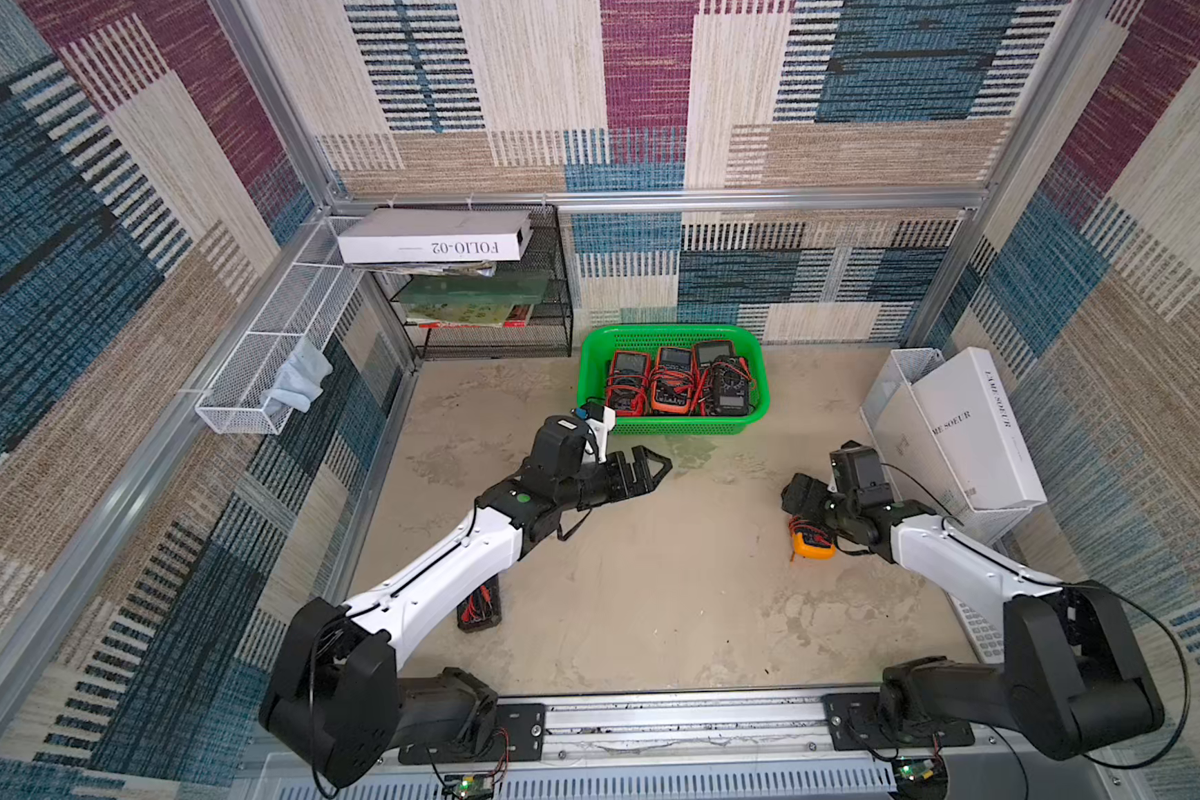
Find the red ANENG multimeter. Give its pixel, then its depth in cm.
(709, 352), 108.5 cm
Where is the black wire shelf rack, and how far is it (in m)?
(553, 326), 1.034 m
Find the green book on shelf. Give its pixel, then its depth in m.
(448, 298), 0.955 m
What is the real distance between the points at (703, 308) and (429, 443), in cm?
66.0
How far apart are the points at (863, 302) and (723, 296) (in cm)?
32.0
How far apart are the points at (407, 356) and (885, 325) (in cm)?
112.5
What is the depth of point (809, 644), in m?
0.828
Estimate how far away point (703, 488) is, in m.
1.014
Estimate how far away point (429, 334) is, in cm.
115.8
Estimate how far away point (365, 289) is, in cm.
108.2
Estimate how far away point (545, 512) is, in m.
0.609
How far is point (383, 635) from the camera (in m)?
0.430
